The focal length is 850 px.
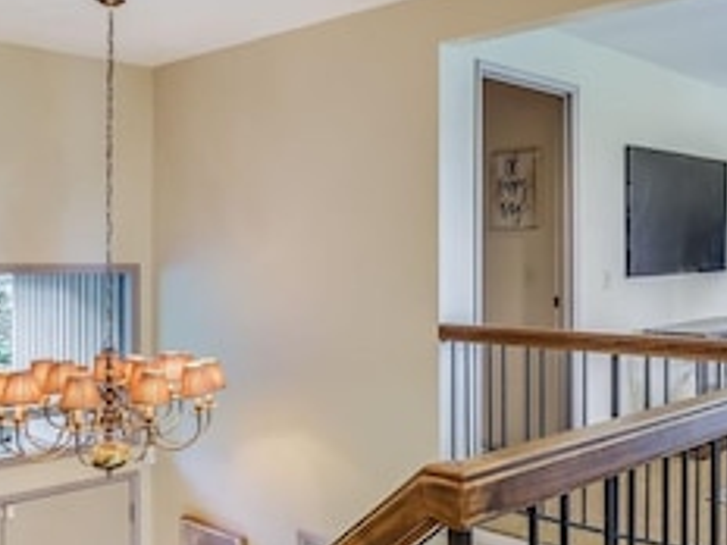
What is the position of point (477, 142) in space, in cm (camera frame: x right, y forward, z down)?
(57, 405, -62)

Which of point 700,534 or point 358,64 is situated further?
point 358,64

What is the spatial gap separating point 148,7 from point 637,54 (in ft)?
9.49

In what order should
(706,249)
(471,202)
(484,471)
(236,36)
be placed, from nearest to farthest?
(484,471) < (471,202) < (236,36) < (706,249)

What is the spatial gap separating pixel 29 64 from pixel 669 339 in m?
3.89

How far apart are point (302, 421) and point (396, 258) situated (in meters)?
1.10

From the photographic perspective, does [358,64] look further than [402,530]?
Yes

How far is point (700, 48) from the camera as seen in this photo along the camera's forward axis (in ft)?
16.4

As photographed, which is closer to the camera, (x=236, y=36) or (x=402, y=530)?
(x=402, y=530)

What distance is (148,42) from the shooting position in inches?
197

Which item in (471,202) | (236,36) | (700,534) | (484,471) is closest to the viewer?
(484,471)

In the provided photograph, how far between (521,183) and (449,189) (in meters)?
1.68

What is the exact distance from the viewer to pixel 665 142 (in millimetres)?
5572

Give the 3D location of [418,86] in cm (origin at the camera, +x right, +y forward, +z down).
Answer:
(28, 392, -85)

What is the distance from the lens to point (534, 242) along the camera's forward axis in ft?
17.4

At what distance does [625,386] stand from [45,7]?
3.72 meters

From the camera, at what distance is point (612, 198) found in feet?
16.8

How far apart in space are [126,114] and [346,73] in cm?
186

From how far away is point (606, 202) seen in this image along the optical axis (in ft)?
16.7

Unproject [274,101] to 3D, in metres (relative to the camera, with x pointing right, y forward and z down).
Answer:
(-0.44, 4.74, -0.92)

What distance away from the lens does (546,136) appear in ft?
17.1

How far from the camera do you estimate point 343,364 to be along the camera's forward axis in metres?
4.35

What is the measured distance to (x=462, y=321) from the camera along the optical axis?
13.1ft
